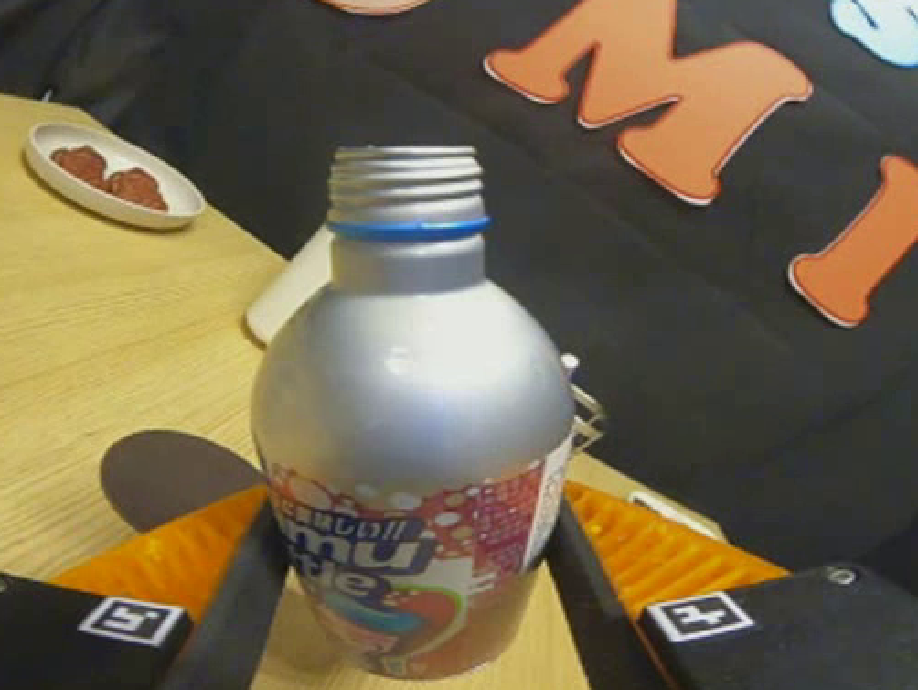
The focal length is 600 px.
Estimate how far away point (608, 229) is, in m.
0.808
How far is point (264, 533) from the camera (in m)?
0.117
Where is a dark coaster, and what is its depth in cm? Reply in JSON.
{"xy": [169, 471], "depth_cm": 27.5}
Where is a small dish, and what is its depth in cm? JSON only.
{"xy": [55, 136], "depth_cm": 53.6}
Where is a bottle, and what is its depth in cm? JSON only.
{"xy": [412, 383], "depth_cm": 9.4}
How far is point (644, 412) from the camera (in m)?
0.826
